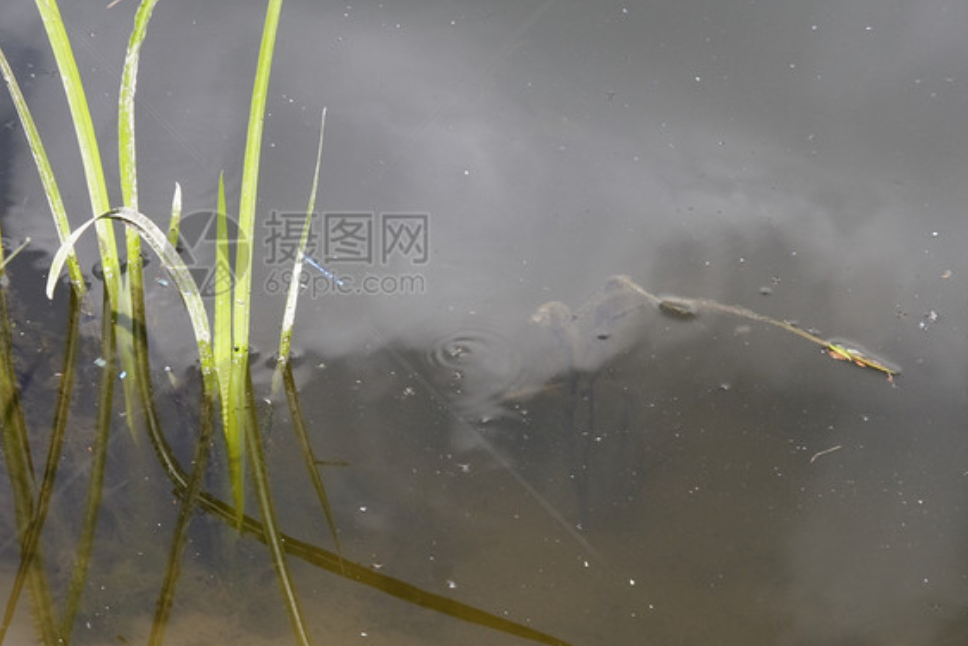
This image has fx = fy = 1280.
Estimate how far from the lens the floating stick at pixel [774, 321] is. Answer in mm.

~990 mm.

